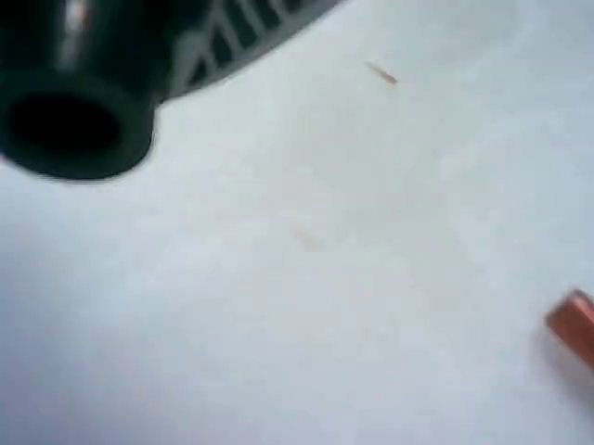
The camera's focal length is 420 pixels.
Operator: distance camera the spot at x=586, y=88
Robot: 16.4 cm
